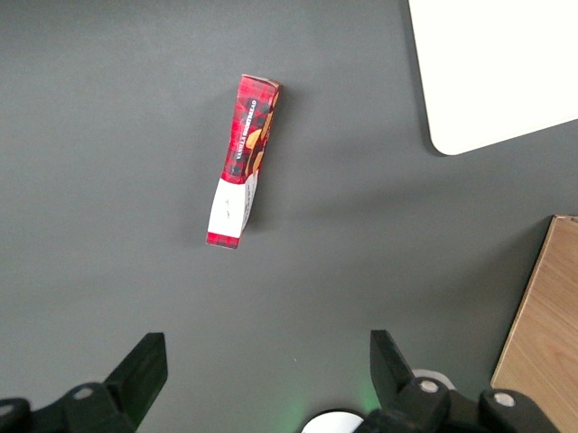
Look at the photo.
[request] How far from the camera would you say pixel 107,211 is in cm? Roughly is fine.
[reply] 50cm.
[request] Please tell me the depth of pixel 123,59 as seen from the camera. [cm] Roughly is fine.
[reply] 43cm.
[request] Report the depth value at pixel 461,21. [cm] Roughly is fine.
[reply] 42cm.
